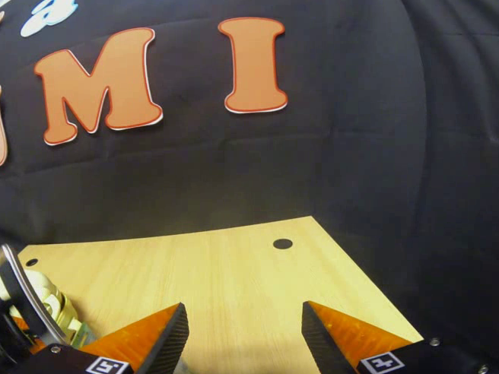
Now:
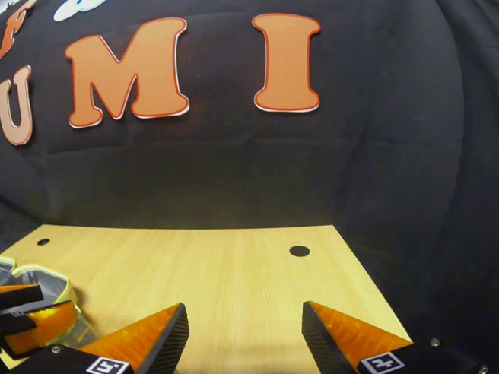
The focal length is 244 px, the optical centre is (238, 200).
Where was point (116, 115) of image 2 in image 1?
[91, 129]
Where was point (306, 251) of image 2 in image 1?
[289, 243]
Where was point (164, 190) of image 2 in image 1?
[145, 198]
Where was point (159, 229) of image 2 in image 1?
[144, 237]
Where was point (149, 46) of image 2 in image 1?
[119, 58]
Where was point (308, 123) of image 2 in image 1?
[278, 121]
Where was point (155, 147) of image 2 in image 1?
[132, 157]
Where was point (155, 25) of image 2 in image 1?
[123, 36]
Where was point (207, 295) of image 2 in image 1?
[201, 296]
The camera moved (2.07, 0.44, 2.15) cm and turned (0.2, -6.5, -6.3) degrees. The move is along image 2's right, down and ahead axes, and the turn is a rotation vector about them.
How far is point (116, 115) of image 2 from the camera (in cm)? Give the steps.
Same point in image 1: (91, 129)
Lens distortion: too large to triangulate
Depth: about 54.3 cm
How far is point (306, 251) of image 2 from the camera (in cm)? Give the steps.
Same point in image 1: (289, 243)
Lens distortion: too large to triangulate
Depth: about 60.2 cm
